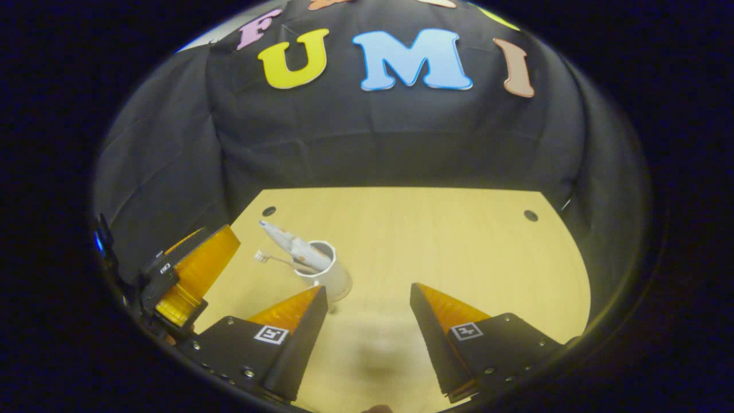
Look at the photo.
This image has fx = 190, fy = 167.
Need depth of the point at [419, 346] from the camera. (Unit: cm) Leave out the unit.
22.9
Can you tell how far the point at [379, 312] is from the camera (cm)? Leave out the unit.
29.5
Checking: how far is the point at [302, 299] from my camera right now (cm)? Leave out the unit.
11.4
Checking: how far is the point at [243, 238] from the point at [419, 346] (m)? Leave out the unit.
0.571
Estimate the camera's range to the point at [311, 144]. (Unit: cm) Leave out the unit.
62.8
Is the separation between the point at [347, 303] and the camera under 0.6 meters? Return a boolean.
true
